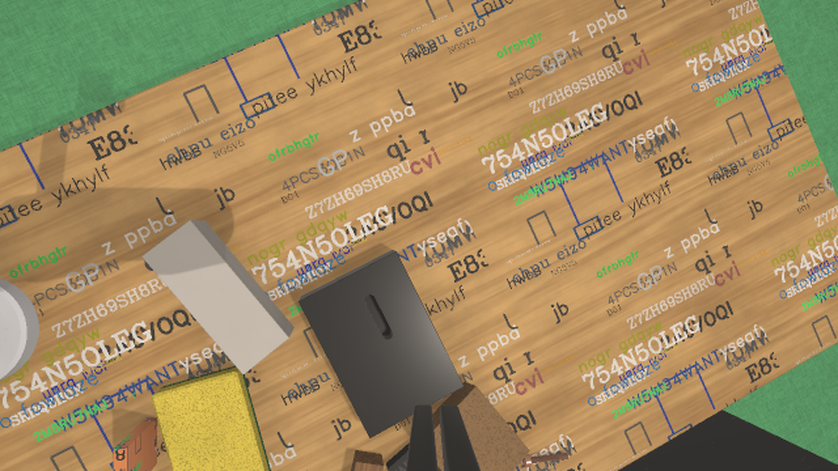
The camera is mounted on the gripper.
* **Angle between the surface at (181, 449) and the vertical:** 90 deg
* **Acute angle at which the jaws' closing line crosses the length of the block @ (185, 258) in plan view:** 50 deg
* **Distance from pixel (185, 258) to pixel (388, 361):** 185 millimeters
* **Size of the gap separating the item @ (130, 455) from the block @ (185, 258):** 92 millimeters
